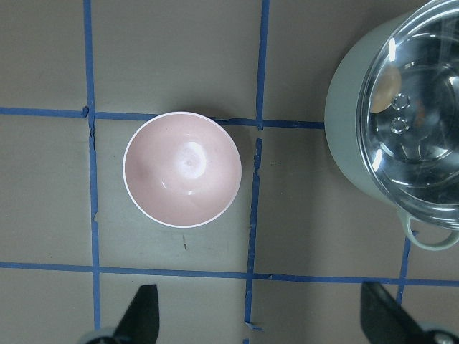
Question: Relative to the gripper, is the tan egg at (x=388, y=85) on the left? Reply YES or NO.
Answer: NO

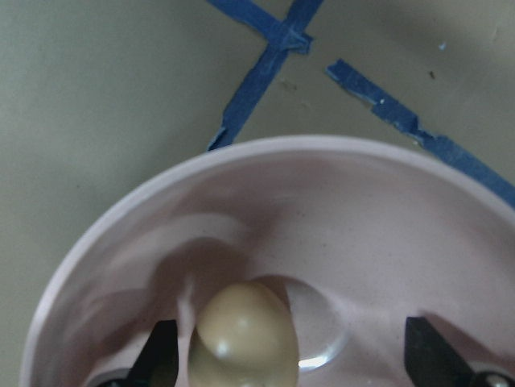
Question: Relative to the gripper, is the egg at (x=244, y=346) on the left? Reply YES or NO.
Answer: YES

